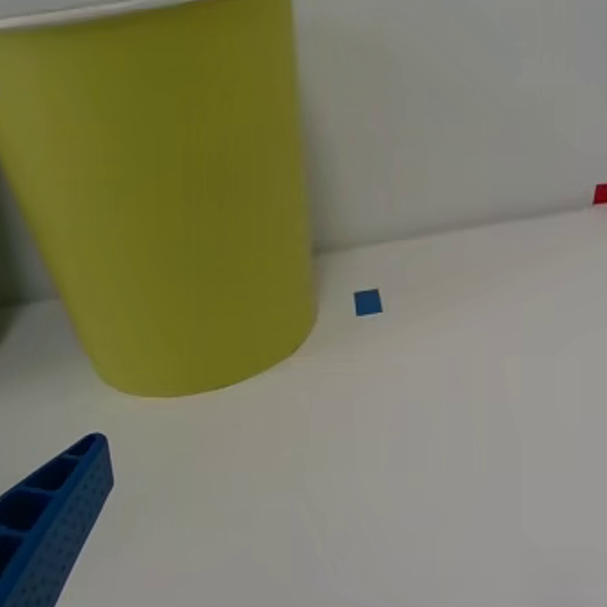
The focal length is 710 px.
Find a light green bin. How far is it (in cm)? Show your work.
Position in the image: (161, 205)
Edge pixels: (25, 216), (304, 176)
Apparent span = sqrt((304 - 25)**2 + (216 - 176)**2) = 282 px
True span ~ 16.3 cm
Depth = focal length * true span / apparent span = 710 * 16.3 / 282 = 41.0 cm
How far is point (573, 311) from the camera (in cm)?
47.0
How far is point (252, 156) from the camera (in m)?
0.396
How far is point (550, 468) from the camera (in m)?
0.339
